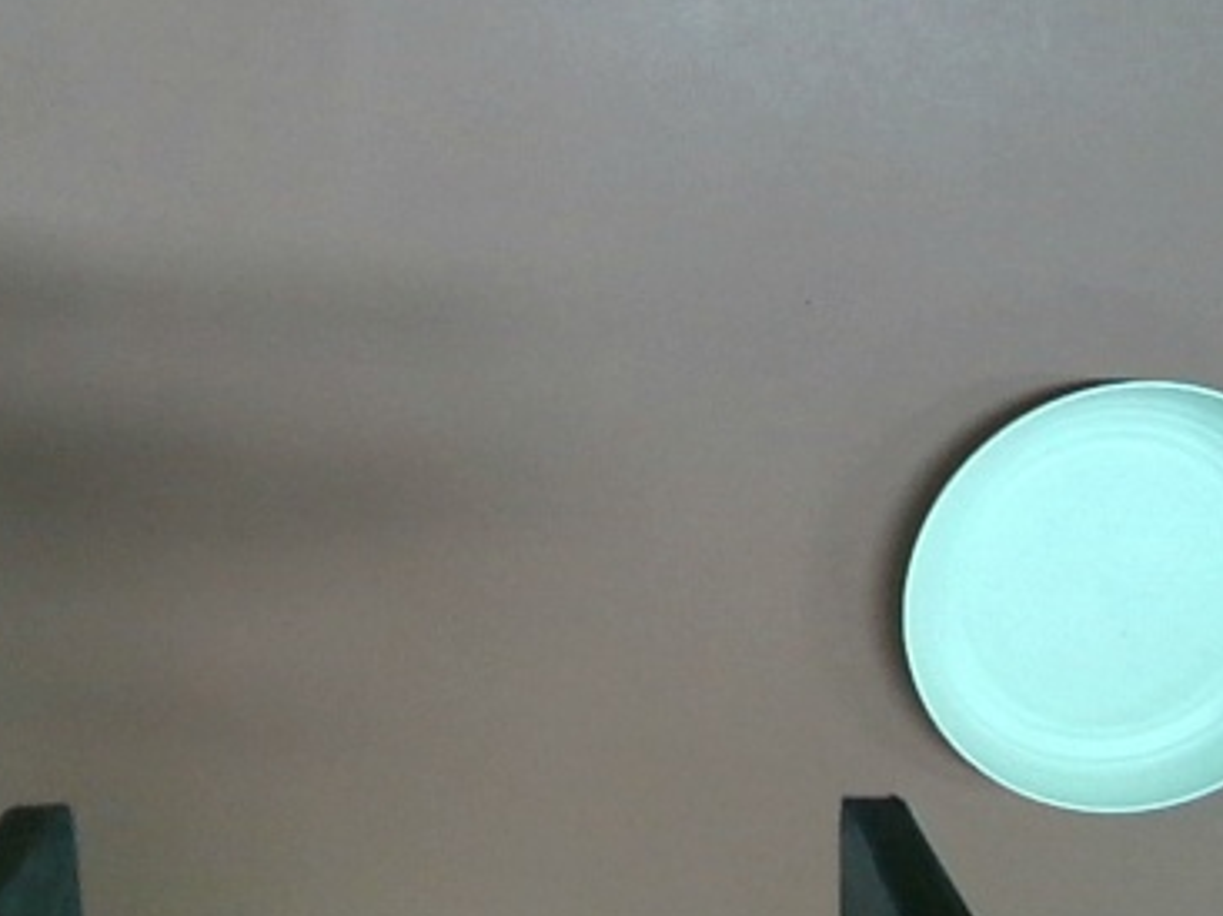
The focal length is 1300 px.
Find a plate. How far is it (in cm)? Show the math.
Pixel: (1134, 566)
Endpoints: (1131, 382), (1131, 810)
Size in the image = 810 − 382 = 428 px
Real size ≈ 22.4 cm
Depth = focal length × real size / size in the image = 1300 × 22.4 / 428 = 68.0 cm
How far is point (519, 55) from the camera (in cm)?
61.2
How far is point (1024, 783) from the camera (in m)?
0.660
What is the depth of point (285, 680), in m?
0.675
